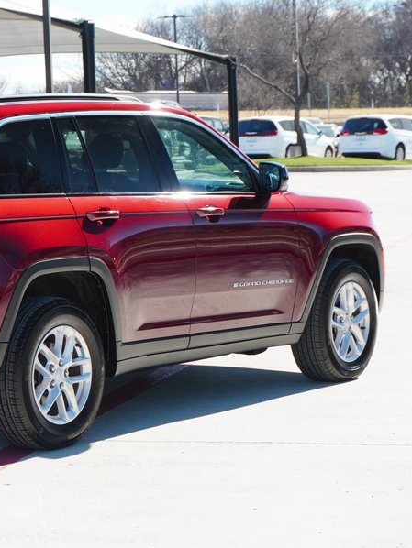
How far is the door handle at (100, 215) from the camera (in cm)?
974.8
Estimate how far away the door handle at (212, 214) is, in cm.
1052.6
